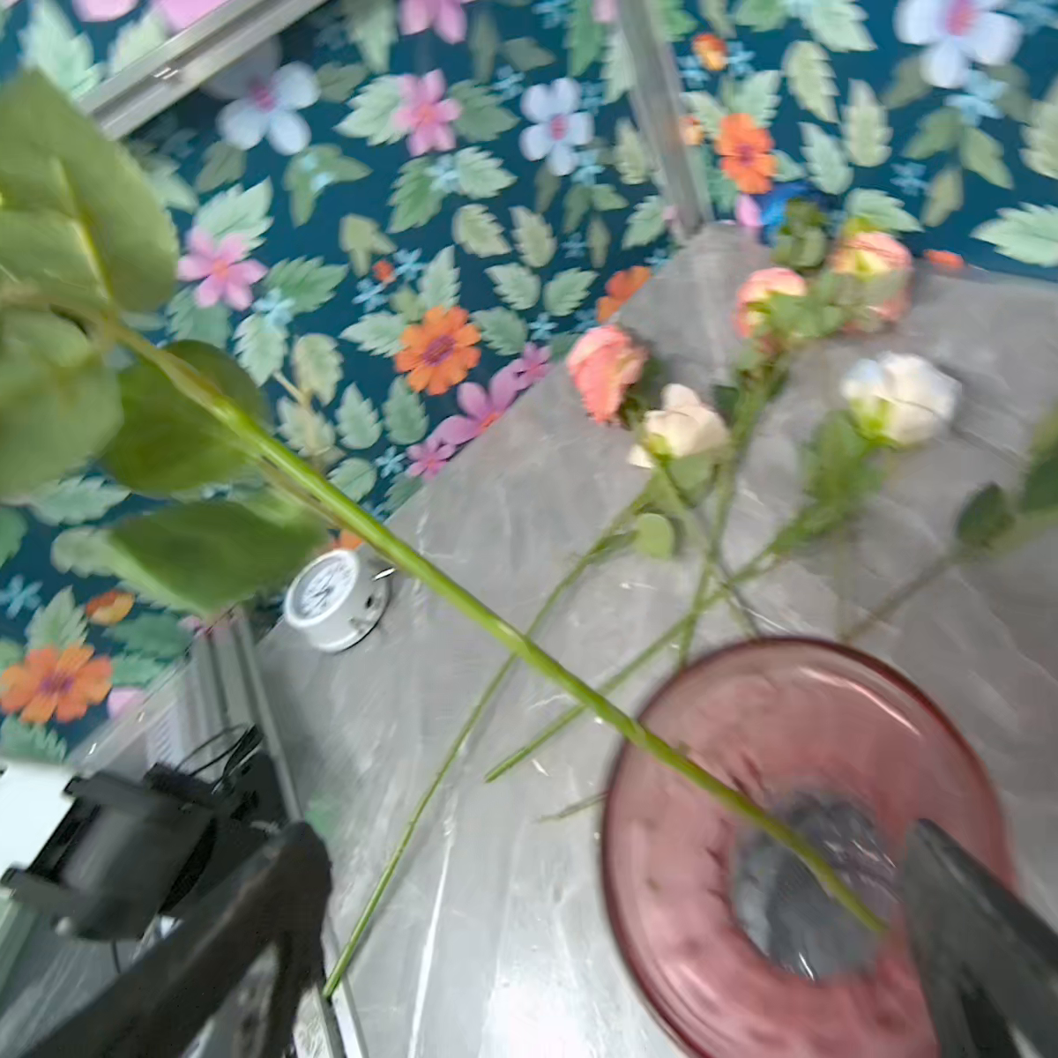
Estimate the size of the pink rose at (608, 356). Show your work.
True span ≈ 7.5 cm
Opposite edges: (583, 400), (623, 332)
Span in the image = √((623 − 583)² + (400 − 332)²) = 79 px
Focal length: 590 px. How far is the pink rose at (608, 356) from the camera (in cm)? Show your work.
Depth = focal length × true span ÷ span in the image = 590 × 7.5 ÷ 79 = 56.0 cm
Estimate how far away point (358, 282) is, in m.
0.630
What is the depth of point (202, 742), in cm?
57.7
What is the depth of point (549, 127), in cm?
67.7
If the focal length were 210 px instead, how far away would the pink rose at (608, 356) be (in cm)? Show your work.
Depth = focal length × true span ÷ span in the image = 210 × 7.5 ÷ 79 = 19.9 cm
